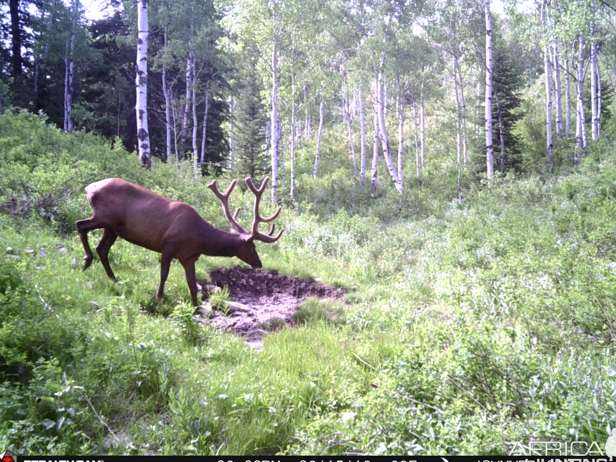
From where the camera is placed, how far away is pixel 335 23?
2388 cm

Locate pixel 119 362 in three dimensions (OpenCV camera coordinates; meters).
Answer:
(-1.60, 1.12, 3.37)

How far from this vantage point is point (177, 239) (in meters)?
5.43

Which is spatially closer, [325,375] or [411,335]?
[325,375]

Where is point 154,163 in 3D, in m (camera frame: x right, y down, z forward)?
(-5.44, -2.39, 14.08)

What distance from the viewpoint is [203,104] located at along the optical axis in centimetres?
2837

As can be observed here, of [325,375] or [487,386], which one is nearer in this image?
[487,386]

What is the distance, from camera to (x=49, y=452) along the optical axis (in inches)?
98.2

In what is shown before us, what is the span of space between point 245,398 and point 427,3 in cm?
2591

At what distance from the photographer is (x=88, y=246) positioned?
5571mm

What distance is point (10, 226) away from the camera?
21.3ft

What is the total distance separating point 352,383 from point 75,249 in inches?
202

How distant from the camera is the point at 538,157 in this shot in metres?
22.6

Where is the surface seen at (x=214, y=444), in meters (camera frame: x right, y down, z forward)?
(-0.66, 1.51, 2.81)

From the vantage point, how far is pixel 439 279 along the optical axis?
250 inches

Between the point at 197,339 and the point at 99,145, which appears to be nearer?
the point at 197,339

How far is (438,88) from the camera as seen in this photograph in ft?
111

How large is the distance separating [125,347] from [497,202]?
13298mm

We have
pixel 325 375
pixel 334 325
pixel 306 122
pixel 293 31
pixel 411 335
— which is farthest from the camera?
pixel 306 122

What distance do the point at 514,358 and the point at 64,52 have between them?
29.6 m

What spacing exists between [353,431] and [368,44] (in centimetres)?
2252

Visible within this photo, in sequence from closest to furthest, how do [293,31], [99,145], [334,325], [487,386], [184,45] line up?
[487,386] < [334,325] < [99,145] < [293,31] < [184,45]

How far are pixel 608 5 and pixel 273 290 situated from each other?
857 cm
